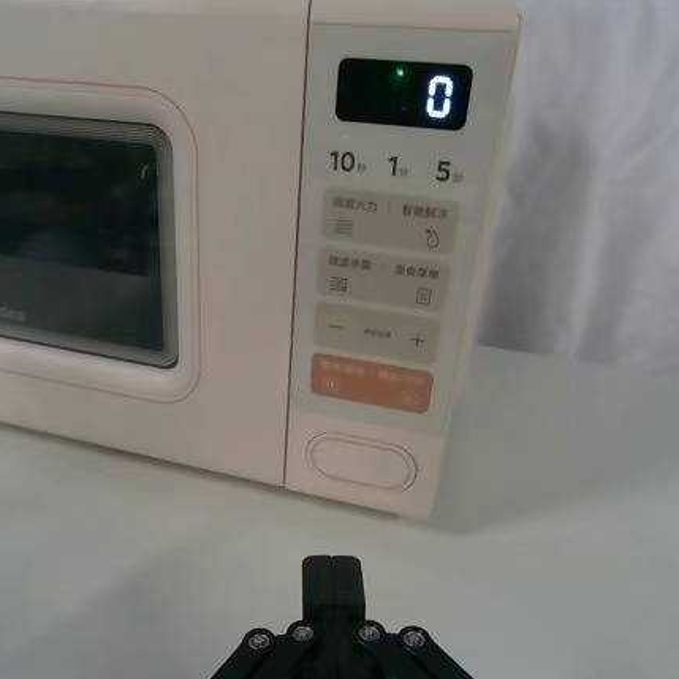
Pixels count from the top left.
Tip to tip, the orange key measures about 0.06 metres.
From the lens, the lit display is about 0.25 metres away.
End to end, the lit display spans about 0.05 metres.
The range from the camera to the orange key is 0.30 metres.
